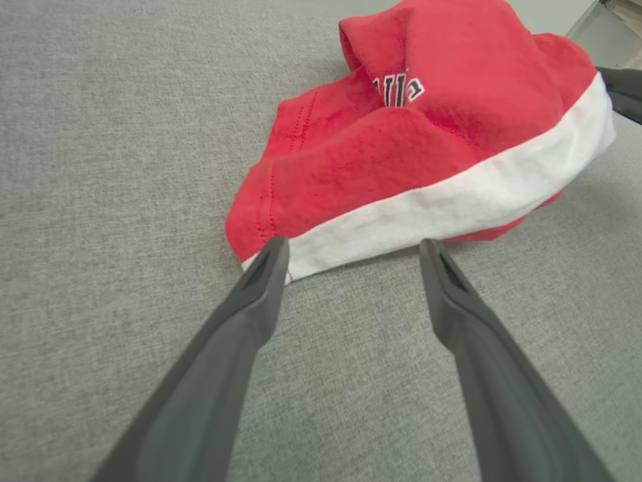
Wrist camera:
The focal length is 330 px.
Kindly provide the distance between the garment located at (417, 133) and the spot at pixel (88, 409). [cm]
Answer:
About 14.3 cm.
Quick check: how far is the spot at pixel (198, 268) from the spot at pixel (474, 143) (cm)?
Answer:
That's roughly 12.4 cm.
Say the depth of the garment located at (417, 133). [cm]
Answer:
The camera is 11.8 cm from the garment located at (417, 133).
Tell me if the spot at pixel (88, 409) is beyond 7 cm from the camera. Return a boolean.
Answer:
True
How far is the spot at pixel (474, 143) from me, looking through this camera (cm)?
Answer:
Approximately 13.0 cm.
Does the spot at pixel (50, 282) fall at a range of less than 6 cm from the camera? Return a boolean.
Answer:
False
